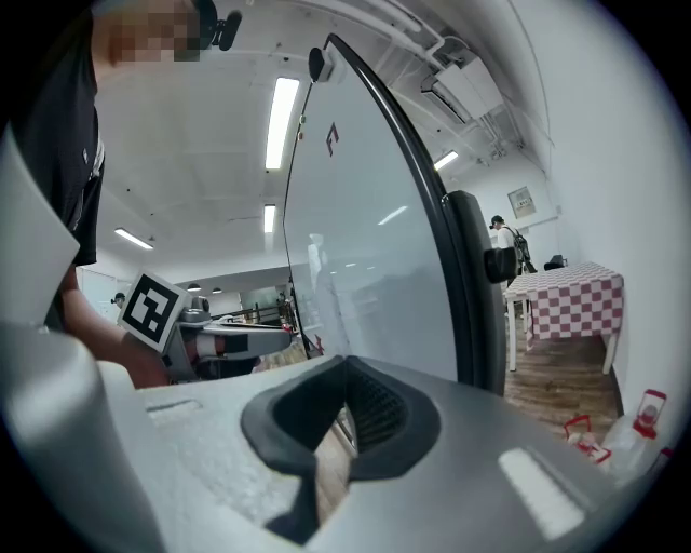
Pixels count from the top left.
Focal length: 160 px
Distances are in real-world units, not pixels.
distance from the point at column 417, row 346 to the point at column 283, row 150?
Around 7.6 ft, point to point.
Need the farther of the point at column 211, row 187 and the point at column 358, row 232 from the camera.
The point at column 211, row 187 is further.
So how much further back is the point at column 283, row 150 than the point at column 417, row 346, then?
4.8 ft.
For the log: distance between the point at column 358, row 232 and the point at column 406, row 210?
Around 0.3 ft, point to point.
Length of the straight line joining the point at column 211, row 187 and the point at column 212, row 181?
Straight line: 0.5 ft.
